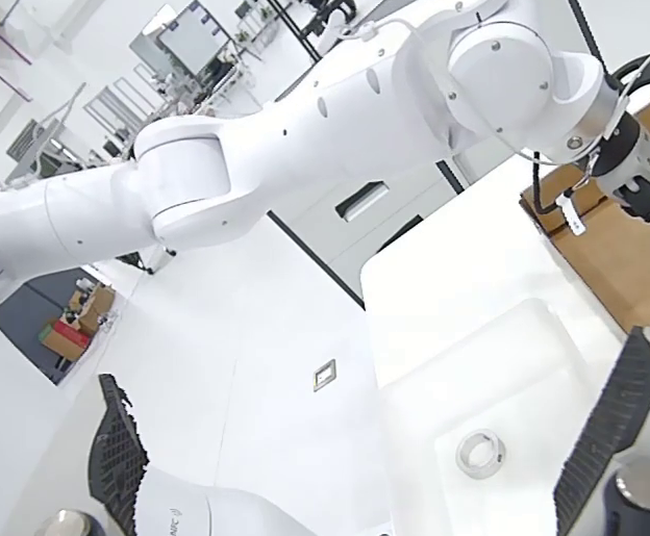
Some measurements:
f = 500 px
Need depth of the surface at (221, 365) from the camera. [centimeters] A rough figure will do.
The distance between the lens and the surface at (221, 365) is 314 cm.
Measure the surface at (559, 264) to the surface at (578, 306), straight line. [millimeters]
The surface at (578, 306) lies at a distance from the surface at (559, 264) of about 75 mm.
